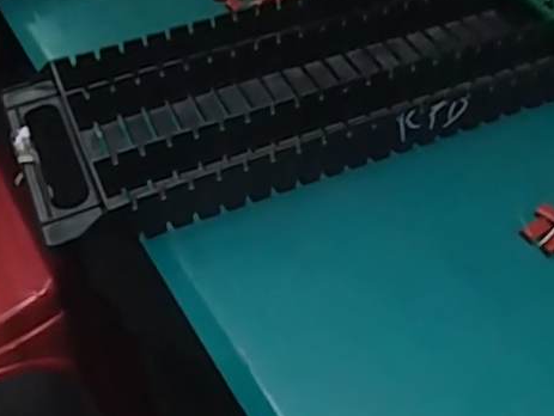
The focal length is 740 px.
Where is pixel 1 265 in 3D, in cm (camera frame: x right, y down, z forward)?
(-28.4, 6.0, 76.3)

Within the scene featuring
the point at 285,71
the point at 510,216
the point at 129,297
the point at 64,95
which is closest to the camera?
the point at 510,216

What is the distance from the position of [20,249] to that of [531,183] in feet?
1.79

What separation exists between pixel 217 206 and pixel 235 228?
0.056 ft

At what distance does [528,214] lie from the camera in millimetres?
401

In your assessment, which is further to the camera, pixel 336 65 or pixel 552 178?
pixel 336 65

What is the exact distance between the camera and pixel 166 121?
0.47 metres

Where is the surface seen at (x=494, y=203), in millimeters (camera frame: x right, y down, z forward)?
(118, -2, 404)

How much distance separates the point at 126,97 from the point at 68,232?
0.10 metres

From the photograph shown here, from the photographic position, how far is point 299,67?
1.606 feet

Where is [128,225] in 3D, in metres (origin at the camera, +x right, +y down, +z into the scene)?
(-0.078, 0.009, 0.389)

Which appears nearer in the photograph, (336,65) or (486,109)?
(486,109)

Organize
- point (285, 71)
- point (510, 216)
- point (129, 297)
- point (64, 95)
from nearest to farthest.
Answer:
1. point (510, 216)
2. point (64, 95)
3. point (285, 71)
4. point (129, 297)

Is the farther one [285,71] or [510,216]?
[285,71]

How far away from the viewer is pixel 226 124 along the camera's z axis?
0.41m

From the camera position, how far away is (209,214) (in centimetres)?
40.9

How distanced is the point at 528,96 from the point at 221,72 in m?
0.19

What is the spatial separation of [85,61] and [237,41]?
0.309 ft

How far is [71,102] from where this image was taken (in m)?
0.44

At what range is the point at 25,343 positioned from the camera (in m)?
0.75

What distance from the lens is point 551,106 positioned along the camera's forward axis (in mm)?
463

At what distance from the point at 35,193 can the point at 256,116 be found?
12.8 cm

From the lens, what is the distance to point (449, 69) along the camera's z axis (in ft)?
1.49
